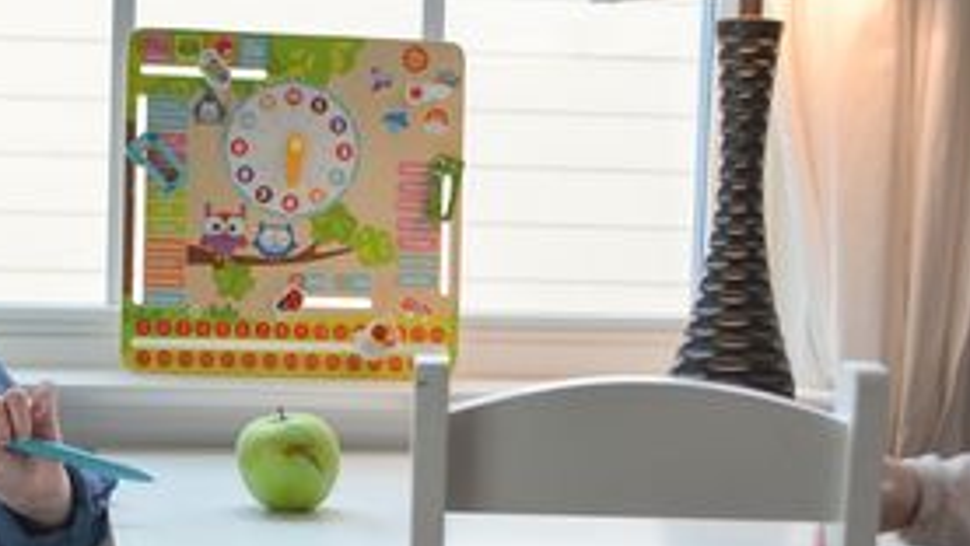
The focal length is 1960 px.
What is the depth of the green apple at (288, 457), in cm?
160.5
